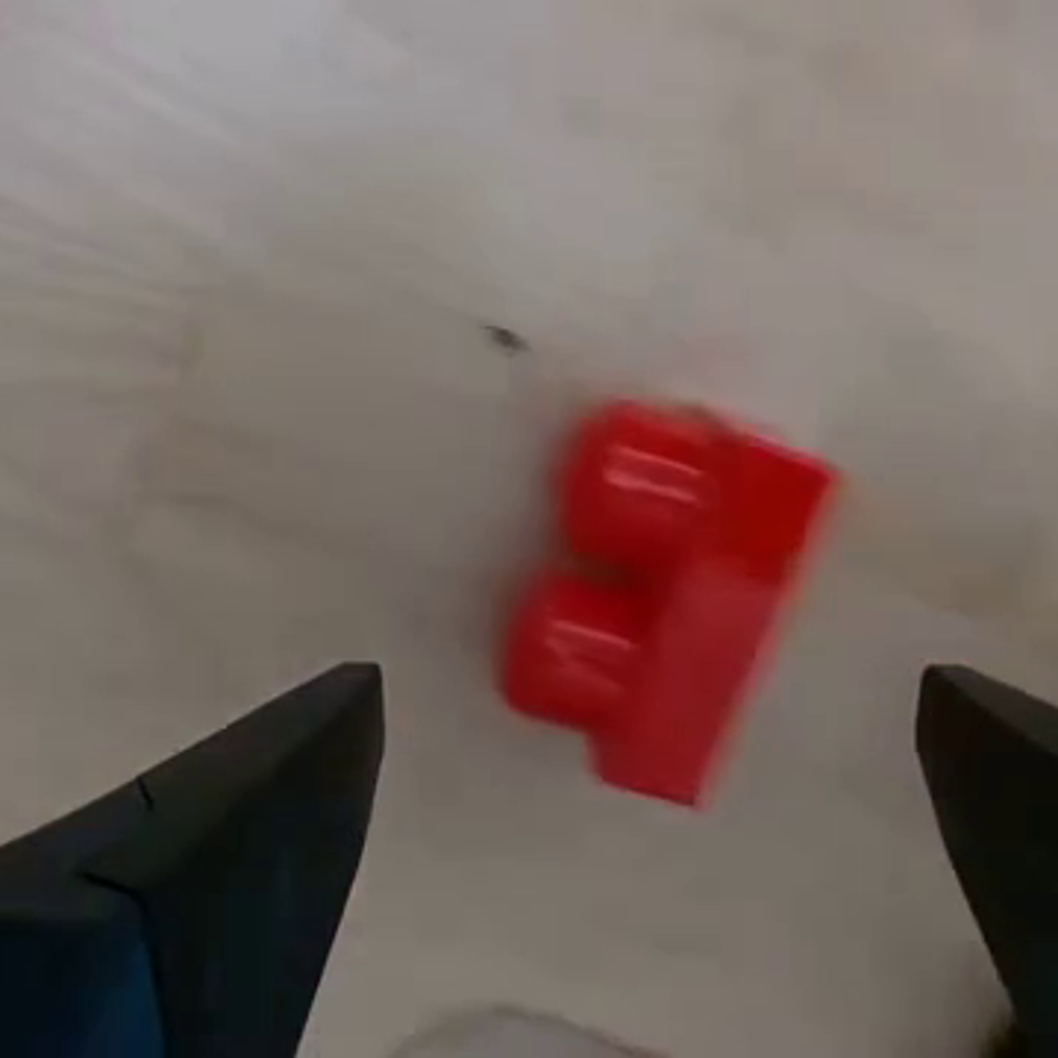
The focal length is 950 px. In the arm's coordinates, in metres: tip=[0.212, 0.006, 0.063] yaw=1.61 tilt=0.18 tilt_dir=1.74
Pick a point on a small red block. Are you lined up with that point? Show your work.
Small red block: at (659, 598)
Going straight down, the gripper lands at: (564, 526)
Error right in the picture ≈ 0.015 m
Error up in the picture ≈ -0.010 m
Picture right, in the arm's axes = (cos(yaw), sin(yaw)) = (cos(1.61), sin(1.61)) = (-0.039, 0.999)
Picture up, in the arm's axes = (-sin(yaw), cos(yaw)) = (-0.999, -0.039)
Move = error right * picture right + error up * picture up = 0.015 * (-0.039, 0.999) + (-0.010) * (-0.999, -0.039) = (0.009, 0.015) m
New position = tip + move = (0.212, 0.006) + (0.009, 0.015) = (0.221, 0.021) m
Length of the move = sqrt(0.009^2 + 0.015^2) = 0.017 m
Lined up (within 0.02 m)? 0.017 < 0.02, so yes
